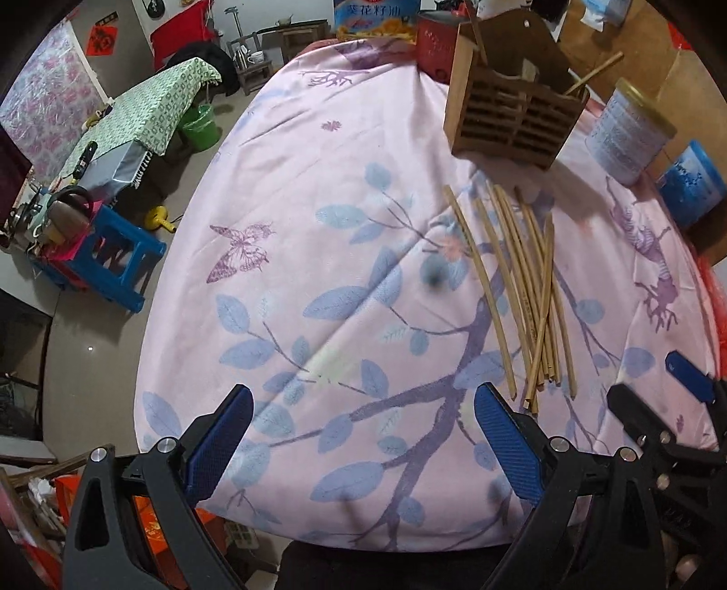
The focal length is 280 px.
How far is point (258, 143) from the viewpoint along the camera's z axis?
282 millimetres

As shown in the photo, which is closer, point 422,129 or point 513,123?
point 513,123

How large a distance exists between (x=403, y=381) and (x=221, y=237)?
212 mm

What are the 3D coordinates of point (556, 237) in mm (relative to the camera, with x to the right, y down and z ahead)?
(208, -78, 244)

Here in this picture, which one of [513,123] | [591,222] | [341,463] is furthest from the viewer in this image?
[591,222]

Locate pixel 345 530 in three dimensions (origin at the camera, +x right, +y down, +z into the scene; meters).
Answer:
(-0.014, 0.166, 0.160)

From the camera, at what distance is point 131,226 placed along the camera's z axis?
893 mm

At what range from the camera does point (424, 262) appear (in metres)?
0.233

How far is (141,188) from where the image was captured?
45.56 inches

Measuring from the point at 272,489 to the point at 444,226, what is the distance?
26.6 cm

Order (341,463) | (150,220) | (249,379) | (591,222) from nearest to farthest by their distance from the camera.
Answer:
(341,463) → (249,379) → (591,222) → (150,220)

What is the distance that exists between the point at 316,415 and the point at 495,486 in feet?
0.504

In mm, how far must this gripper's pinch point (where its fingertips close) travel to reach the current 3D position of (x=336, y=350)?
81

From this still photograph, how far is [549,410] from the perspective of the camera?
0.622ft

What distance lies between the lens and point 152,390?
188mm

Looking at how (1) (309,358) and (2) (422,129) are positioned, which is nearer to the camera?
(1) (309,358)

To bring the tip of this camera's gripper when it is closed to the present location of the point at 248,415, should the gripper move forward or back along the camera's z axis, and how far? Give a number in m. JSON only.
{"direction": "back", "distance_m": 0.028}

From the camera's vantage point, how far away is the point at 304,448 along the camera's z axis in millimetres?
183

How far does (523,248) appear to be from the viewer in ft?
0.778

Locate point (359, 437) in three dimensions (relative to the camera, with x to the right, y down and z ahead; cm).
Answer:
(-0.4, 9.3, 18.7)

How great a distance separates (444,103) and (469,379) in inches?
14.85

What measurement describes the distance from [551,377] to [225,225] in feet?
1.101

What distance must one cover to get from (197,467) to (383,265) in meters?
0.200

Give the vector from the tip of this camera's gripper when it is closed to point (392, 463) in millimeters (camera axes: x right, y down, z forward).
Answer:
(21, 78, 50)

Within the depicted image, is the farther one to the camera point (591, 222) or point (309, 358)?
point (591, 222)

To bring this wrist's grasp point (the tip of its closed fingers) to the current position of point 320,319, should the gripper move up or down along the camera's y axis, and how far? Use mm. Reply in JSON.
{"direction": "up", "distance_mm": 26}

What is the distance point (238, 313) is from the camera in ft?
0.714
